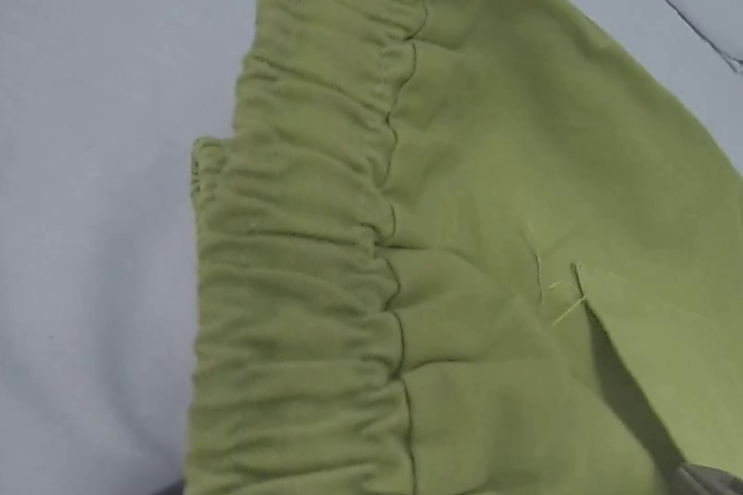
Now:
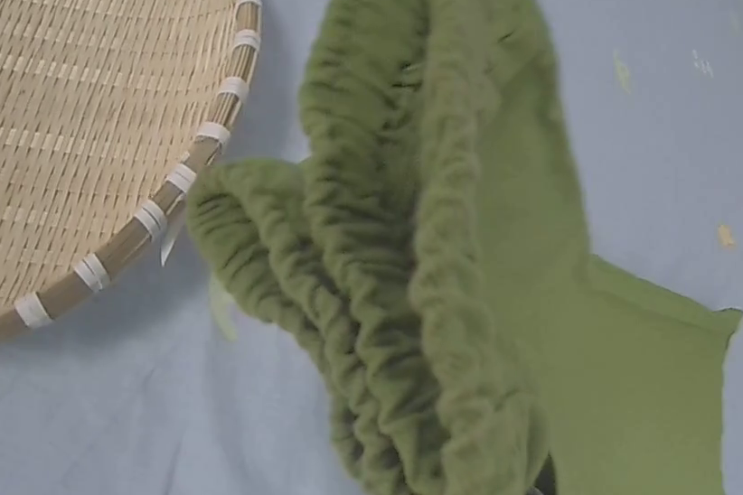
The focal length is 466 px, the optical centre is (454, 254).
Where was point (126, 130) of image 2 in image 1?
out of view
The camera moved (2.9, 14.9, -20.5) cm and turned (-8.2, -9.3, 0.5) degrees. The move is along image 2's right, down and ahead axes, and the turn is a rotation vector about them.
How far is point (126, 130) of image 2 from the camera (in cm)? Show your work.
Same point in image 1: out of view, so can't triangulate
Depth by eye ≈ 21.2 cm
